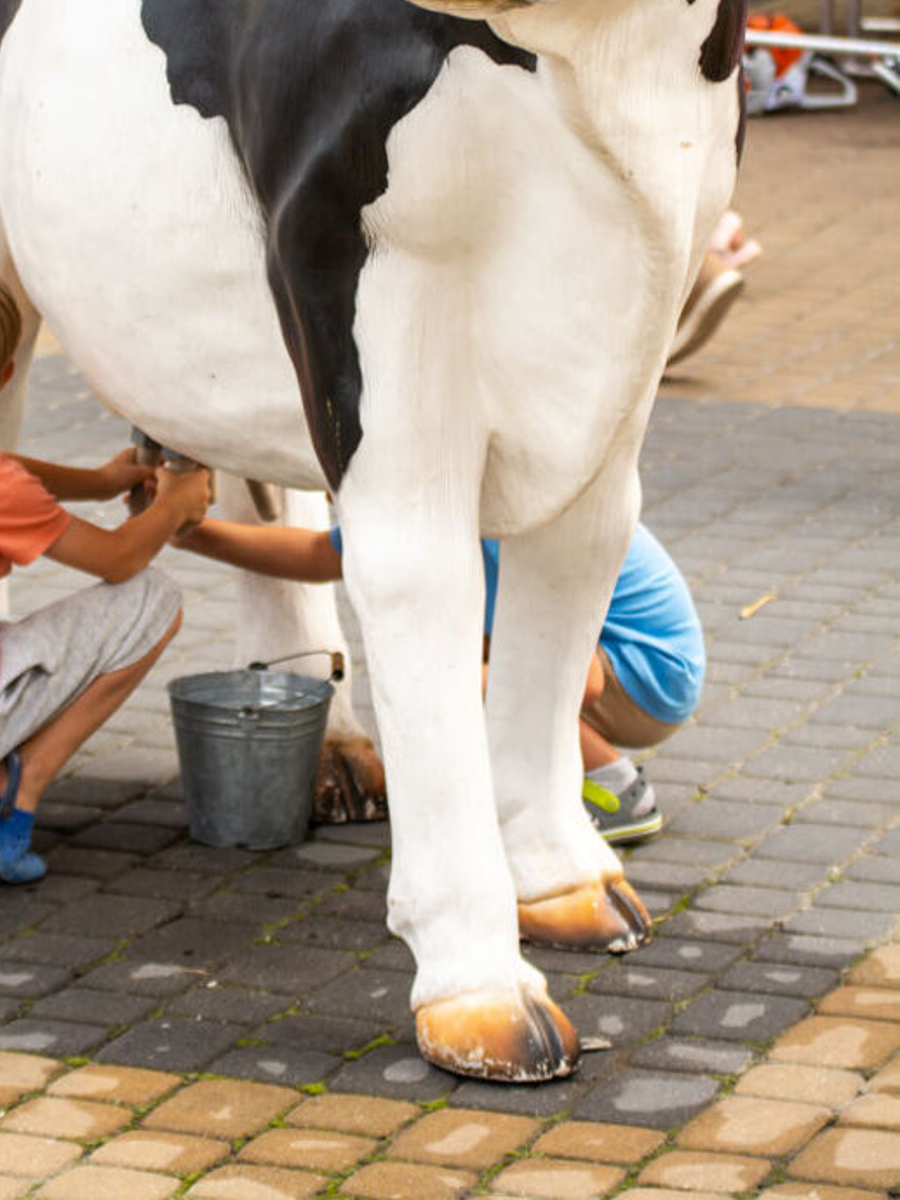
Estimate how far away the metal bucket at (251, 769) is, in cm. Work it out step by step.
Edges: (252, 665), (252, 851)
Actual size ≈ 30.8 cm
Apparent size = 851 - 665 = 186 px
Focal length ≈ 5120 px
Distance from the camera = focal length * actual size / apparent size = 5120 * 30.8 / 186 = 847.8 cm
